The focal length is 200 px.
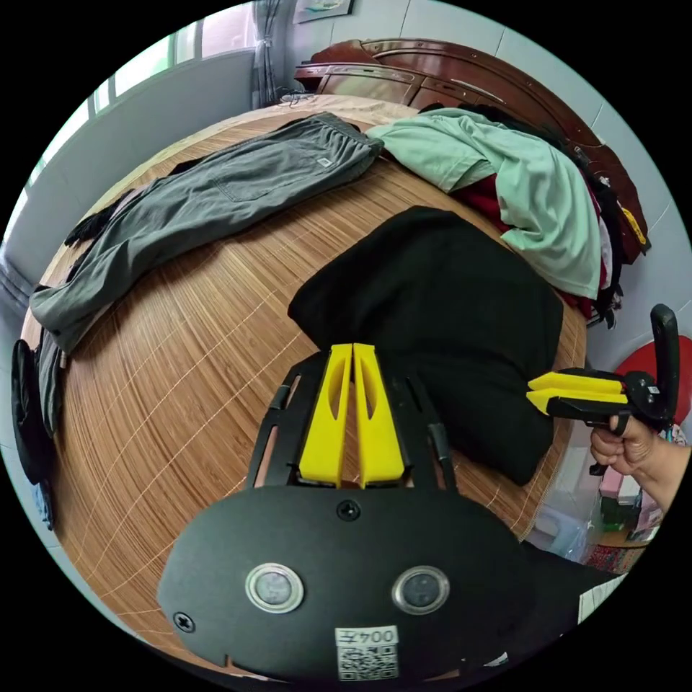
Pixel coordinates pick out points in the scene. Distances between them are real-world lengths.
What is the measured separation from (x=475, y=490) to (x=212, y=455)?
0.885ft

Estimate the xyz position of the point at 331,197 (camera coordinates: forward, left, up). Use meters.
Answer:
(0.280, 0.027, 0.254)

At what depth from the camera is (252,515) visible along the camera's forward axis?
42 mm

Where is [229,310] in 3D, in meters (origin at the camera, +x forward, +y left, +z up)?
(0.203, 0.132, 0.047)

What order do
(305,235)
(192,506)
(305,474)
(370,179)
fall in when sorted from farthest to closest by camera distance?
(370,179) > (305,235) > (192,506) > (305,474)

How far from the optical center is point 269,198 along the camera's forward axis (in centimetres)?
24.0

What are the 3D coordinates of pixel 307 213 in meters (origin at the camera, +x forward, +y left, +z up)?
(0.262, 0.060, 0.209)

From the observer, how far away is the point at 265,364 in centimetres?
19.0

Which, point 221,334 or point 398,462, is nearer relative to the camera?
point 398,462

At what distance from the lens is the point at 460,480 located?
16.4 centimetres

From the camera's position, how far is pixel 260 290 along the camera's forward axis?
212mm

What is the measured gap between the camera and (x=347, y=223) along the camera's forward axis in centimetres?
26.2

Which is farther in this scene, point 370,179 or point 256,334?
point 370,179

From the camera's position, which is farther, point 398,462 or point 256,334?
point 256,334

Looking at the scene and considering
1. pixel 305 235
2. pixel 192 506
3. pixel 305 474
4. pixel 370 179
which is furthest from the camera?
pixel 370 179

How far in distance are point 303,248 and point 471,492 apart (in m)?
0.35

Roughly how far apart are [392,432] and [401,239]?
0.780 feet

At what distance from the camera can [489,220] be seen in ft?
1.04

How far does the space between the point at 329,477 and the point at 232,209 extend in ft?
1.12

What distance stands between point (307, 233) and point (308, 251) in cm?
3.6

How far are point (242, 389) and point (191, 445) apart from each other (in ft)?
0.27

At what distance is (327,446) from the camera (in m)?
0.07

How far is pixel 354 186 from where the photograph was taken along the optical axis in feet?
0.98
